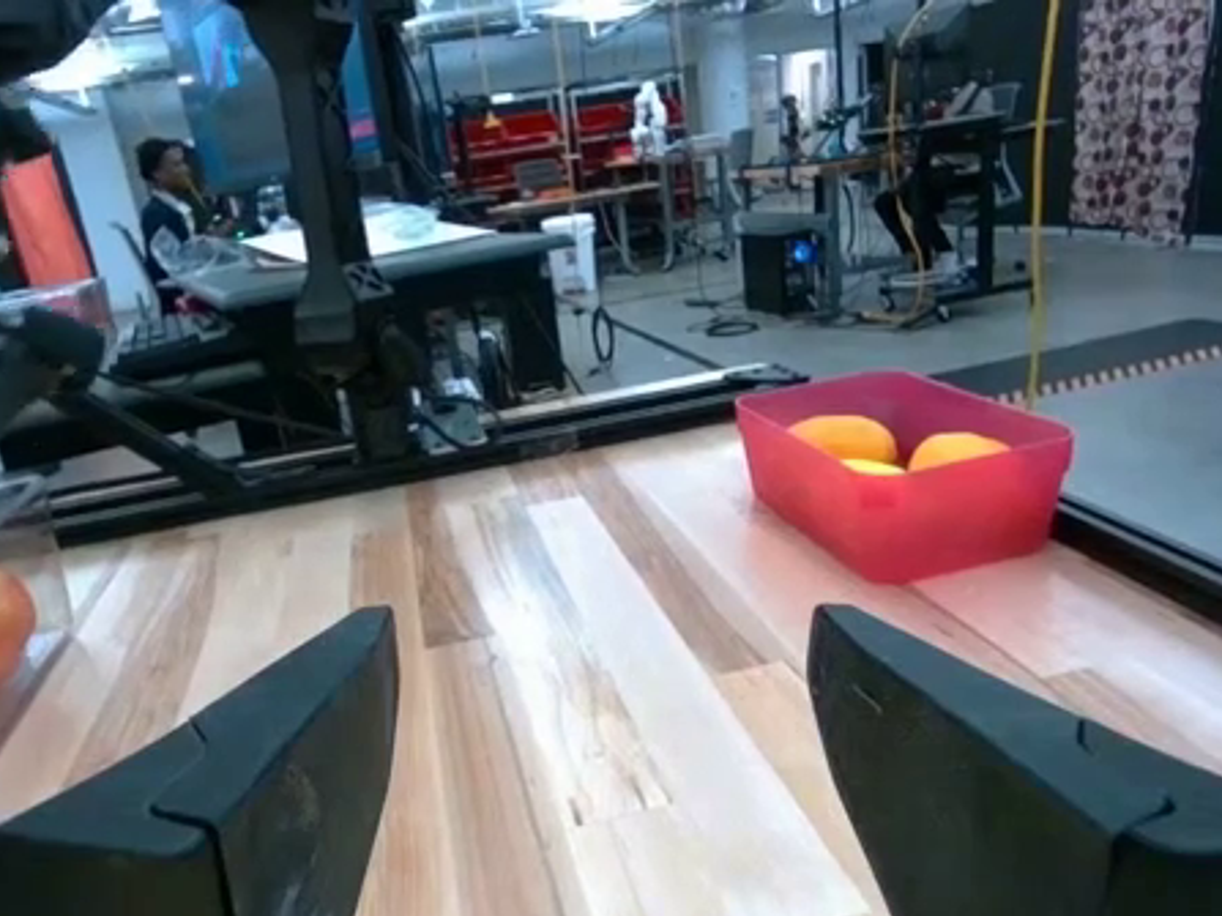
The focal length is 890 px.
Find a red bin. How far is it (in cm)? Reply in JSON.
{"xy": [908, 507], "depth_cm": 46.1}
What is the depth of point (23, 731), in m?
0.474
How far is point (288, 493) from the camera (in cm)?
75.4
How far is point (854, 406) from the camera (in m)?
0.627
